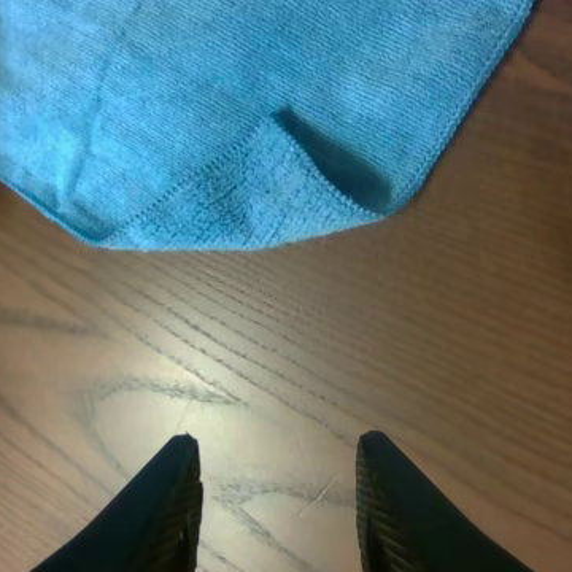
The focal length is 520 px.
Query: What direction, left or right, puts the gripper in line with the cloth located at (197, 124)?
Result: left
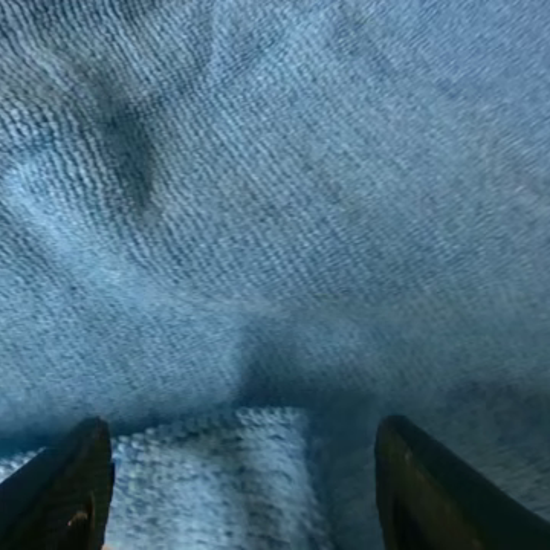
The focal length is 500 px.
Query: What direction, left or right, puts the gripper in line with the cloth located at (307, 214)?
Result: right
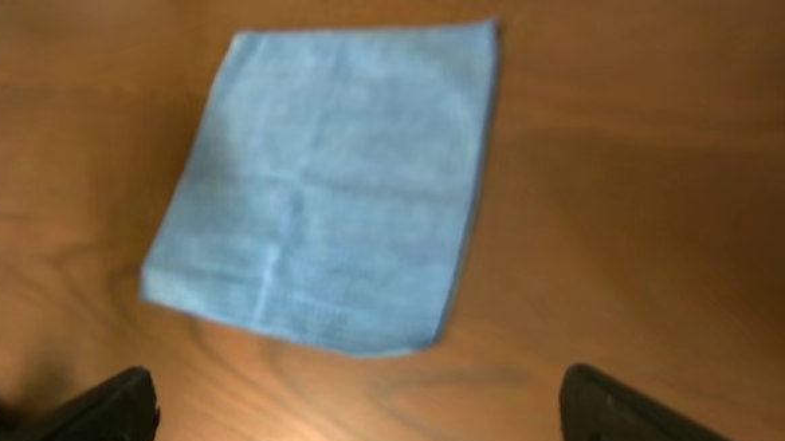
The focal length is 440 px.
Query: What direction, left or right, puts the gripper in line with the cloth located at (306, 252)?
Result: left
